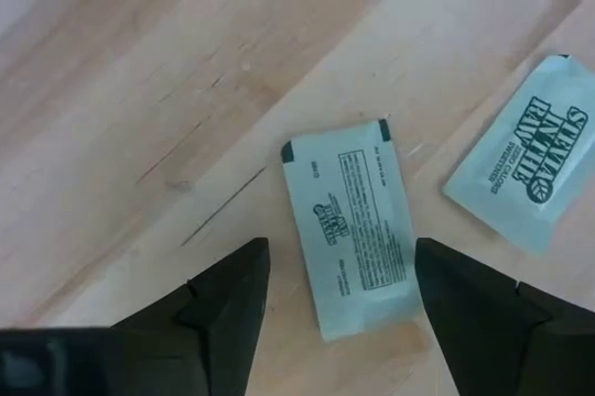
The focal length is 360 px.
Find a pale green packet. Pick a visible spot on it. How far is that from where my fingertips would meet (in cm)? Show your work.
Where the fingertips would meet: at (349, 259), depth ≈ 10.9 cm
Pale green packet: at (566, 119), depth ≈ 11.8 cm
Forward = object depth - fingertip depth = 11.8 - 10.9 = 0.9 cm
Right of the fingertips ≈ 7.3 cm
Down from the fingertips ≈ -4.5 cm
Straight-line distance = √(forward² + right² + down²) = √(0.9² + 7.3² + (-4.5)²) = 8.6 cm
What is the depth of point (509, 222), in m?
0.12
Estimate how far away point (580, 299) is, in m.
0.12
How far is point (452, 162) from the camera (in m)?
0.12
